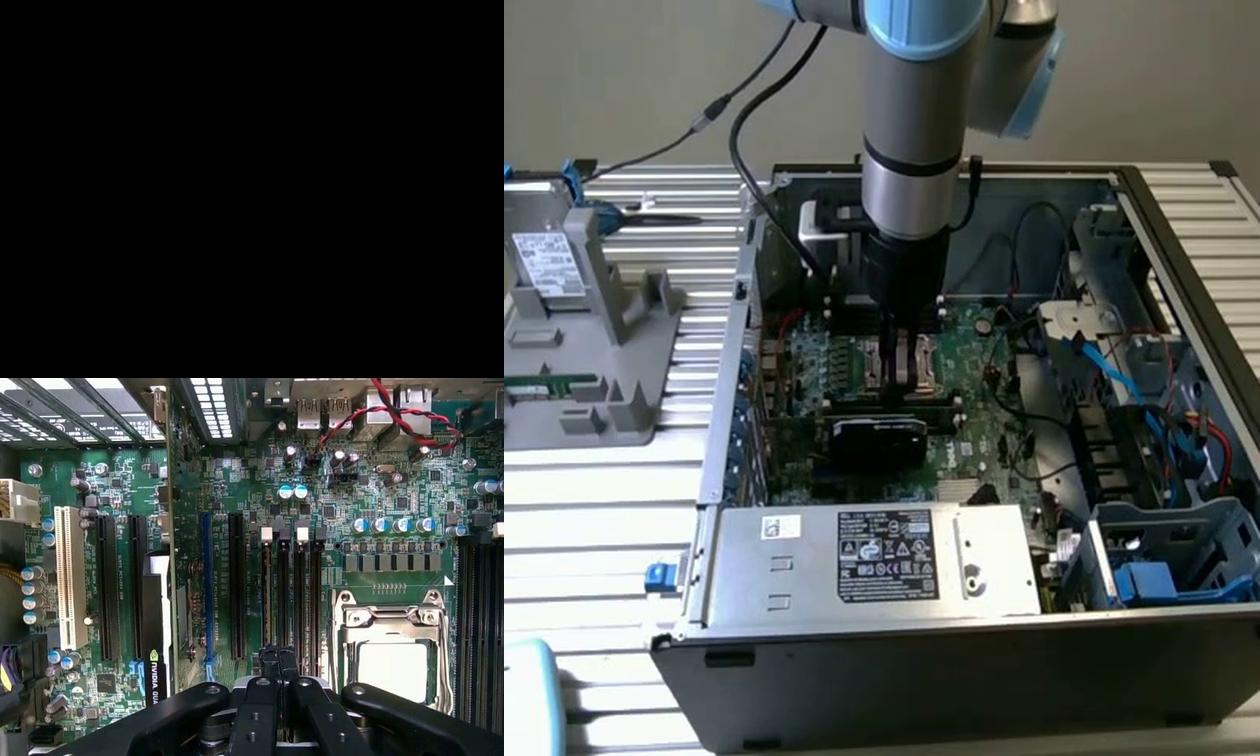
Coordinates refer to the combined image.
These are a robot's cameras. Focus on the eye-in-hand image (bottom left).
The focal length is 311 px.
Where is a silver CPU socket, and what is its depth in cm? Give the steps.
Location: (394, 649)
Edge pixels: (333, 652), (447, 652)
Size in pixels = 447 - 333 = 114 px
Actual size ~ 7.3 cm
Depth = focal length * actual size / size in pixels = 311 * 7.3 / 114 = 19.9 cm
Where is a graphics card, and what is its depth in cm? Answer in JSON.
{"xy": [158, 646], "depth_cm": 12.8}
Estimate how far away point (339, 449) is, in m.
0.185
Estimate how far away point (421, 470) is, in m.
0.193
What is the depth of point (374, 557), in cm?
19.1
